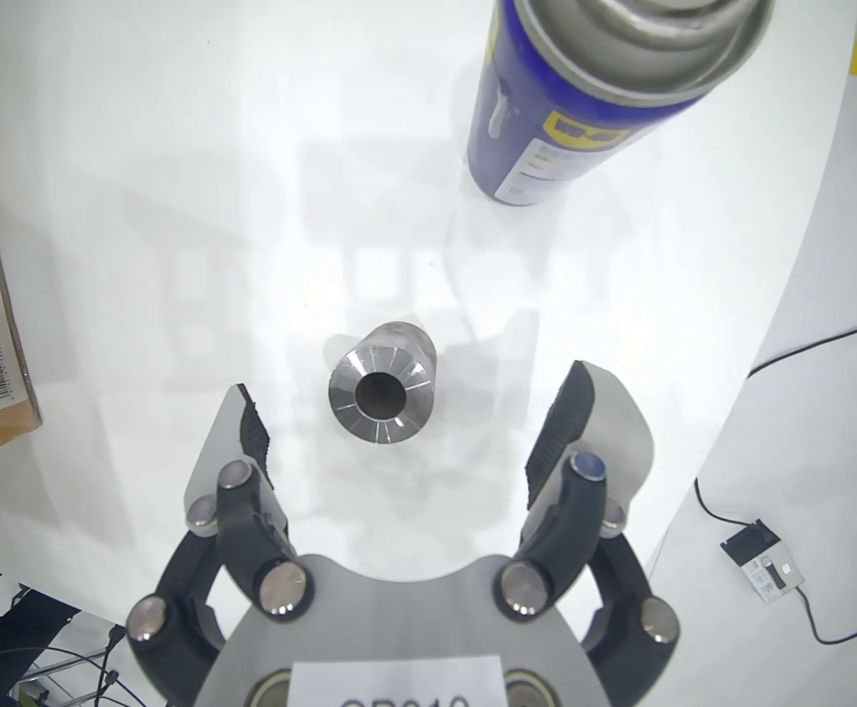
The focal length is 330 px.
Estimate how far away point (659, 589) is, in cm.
86.4
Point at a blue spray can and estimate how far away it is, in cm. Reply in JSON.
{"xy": [568, 100], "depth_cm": 5.2}
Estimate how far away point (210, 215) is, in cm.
14.9
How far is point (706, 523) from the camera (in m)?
0.774
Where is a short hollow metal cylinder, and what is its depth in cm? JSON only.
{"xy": [380, 398], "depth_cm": 12.0}
